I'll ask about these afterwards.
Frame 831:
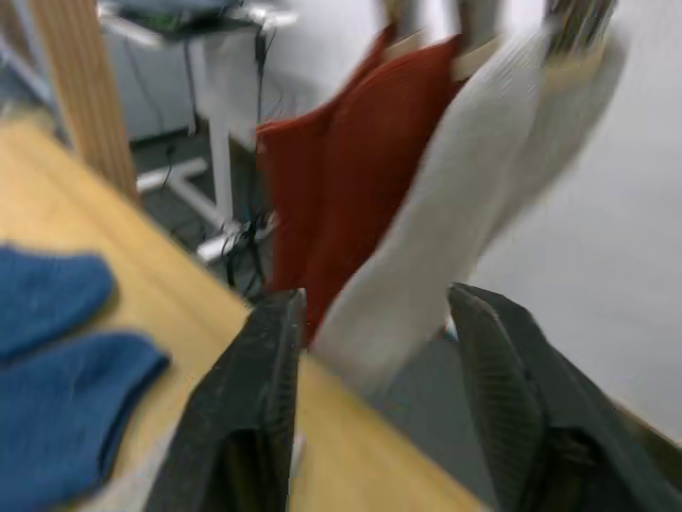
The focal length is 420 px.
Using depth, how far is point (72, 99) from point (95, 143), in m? roughly 0.058 meters
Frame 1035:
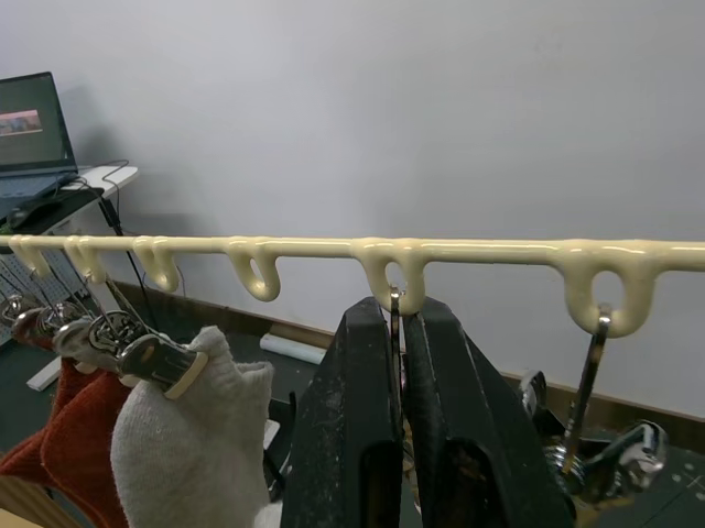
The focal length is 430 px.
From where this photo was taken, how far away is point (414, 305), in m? roughly 0.089 meters
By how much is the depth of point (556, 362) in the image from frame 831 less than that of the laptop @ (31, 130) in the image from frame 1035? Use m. 0.962 meters
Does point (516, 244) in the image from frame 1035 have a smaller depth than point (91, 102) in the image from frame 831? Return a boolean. true
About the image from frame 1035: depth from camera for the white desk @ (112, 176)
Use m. roughly 0.998 meters
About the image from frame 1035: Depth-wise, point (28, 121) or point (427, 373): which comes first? point (427, 373)
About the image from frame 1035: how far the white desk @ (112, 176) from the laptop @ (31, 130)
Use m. roughly 0.250 meters
